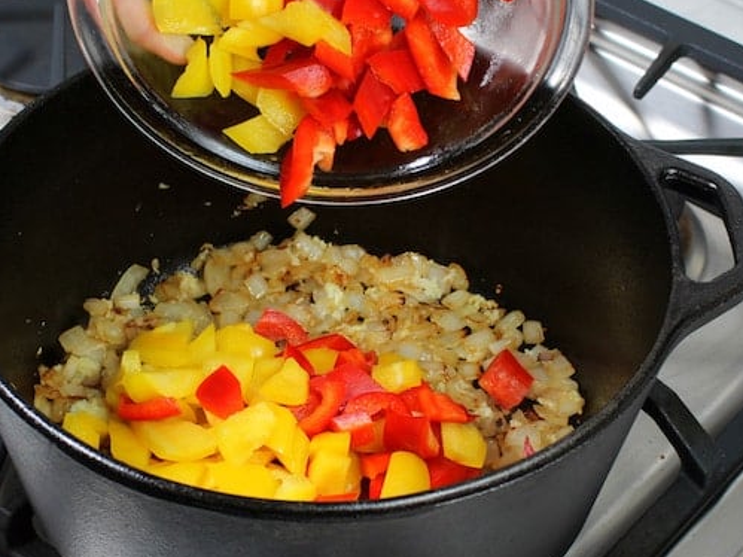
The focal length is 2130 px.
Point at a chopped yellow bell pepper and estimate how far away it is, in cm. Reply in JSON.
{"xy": [176, 438], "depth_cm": 81.9}
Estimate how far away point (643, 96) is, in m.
0.931
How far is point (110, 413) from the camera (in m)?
0.866
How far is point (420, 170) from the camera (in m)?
0.792
